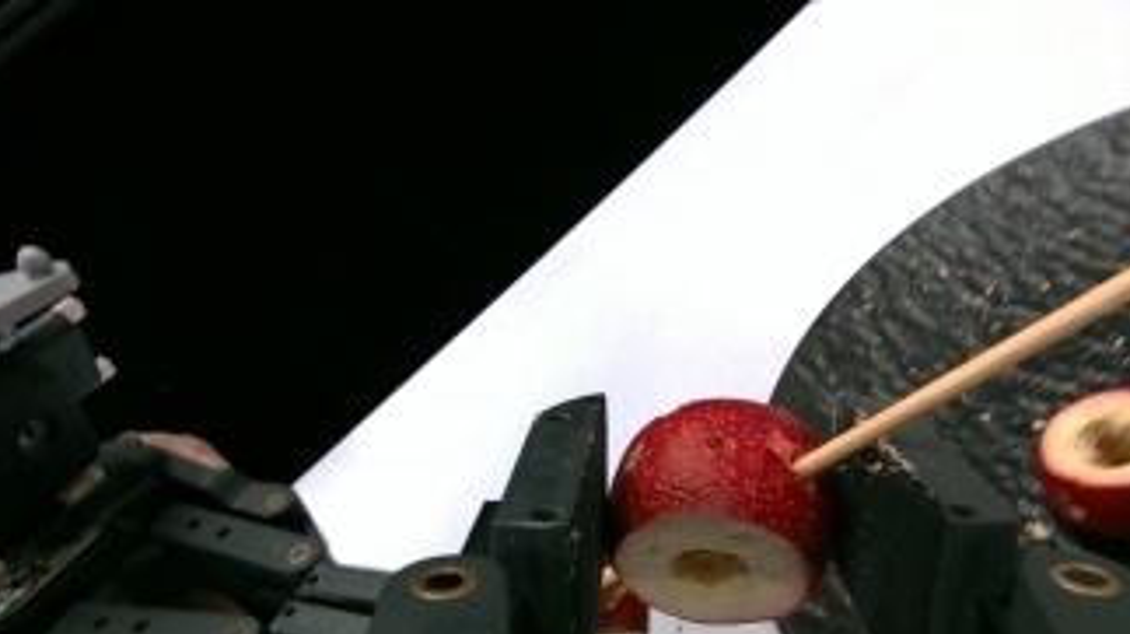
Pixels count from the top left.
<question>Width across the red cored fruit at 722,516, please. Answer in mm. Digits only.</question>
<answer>27</answer>
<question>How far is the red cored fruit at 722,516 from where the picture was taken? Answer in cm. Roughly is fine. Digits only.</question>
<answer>9</answer>
